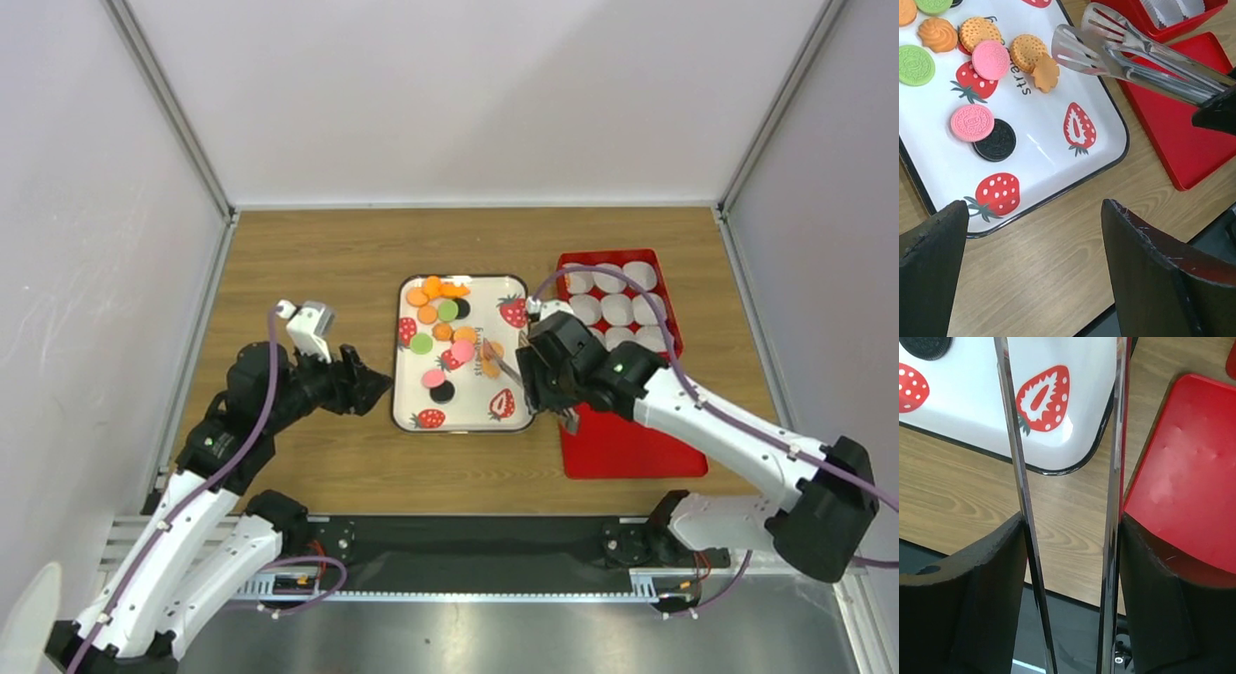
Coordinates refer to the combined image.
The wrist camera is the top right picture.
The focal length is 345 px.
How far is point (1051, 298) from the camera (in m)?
0.362
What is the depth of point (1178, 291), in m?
0.071
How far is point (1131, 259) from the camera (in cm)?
10.5
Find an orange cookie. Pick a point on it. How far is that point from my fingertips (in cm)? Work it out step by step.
Where the fingertips would meet: at (1033, 208), depth: about 14.9 cm
Orange cookie: at (1045, 73), depth: about 40.4 cm
Forward = object depth - fingertip depth = 40.4 - 14.9 = 25.5 cm
Right of the fingertips: about 1.1 cm
Down from the fingertips: about -12.8 cm
Total distance = sqrt(forward^2 + right^2 + down^2) = sqrt(25.5^2 + 1.1^2 + (-12.8)^2) = 28.6 cm
